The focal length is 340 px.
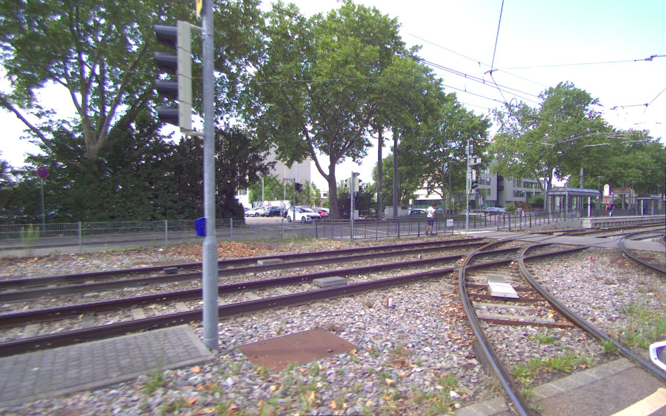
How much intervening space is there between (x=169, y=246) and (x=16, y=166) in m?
11.5

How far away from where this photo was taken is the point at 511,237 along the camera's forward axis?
15.8m

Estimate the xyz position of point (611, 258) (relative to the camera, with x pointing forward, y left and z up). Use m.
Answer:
(9.92, -8.02, -1.33)

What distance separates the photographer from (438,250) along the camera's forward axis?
12.2 metres

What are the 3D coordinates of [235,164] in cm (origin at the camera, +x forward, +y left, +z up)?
(2414, 706, 313)

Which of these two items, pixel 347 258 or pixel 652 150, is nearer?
pixel 347 258

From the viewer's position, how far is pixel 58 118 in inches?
707

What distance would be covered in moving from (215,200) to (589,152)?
5021 centimetres

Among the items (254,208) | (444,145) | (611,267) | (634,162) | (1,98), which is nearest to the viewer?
(611,267)

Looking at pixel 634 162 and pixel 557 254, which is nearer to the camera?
pixel 557 254

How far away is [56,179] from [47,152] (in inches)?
114

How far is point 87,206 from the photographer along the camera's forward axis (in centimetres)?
1862

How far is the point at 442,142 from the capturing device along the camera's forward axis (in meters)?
40.8

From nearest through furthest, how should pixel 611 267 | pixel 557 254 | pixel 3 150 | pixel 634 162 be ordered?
pixel 611 267 < pixel 557 254 < pixel 3 150 < pixel 634 162

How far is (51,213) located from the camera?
19016mm

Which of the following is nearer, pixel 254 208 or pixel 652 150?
pixel 254 208

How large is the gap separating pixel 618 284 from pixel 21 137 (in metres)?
24.7

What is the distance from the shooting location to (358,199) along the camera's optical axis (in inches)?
1229

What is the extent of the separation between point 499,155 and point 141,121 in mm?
50026

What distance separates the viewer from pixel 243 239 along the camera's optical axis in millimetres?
14904

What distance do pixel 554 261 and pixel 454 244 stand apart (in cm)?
434

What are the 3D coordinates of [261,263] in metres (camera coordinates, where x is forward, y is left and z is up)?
(9.14, 1.99, -1.36)

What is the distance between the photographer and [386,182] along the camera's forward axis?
51.6 m
